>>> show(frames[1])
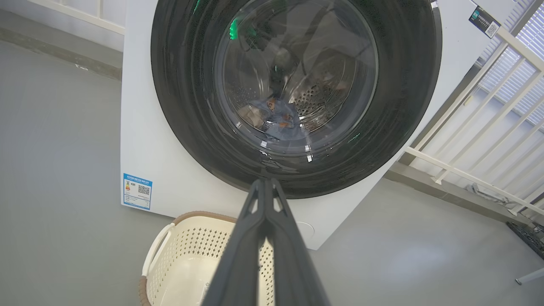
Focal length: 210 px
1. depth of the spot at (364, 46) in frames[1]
The spot at (364, 46) in frames[1] sits about 333mm away.
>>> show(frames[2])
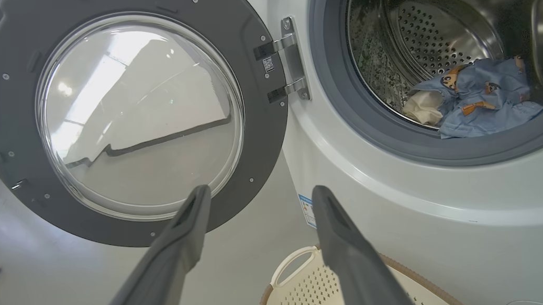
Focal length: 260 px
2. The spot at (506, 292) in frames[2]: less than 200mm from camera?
No
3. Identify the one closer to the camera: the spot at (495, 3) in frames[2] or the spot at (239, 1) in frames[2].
The spot at (239, 1) in frames[2] is the nearer one.
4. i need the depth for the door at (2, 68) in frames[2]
Around 269mm.
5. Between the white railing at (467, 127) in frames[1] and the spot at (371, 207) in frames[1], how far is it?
About 708mm apart.
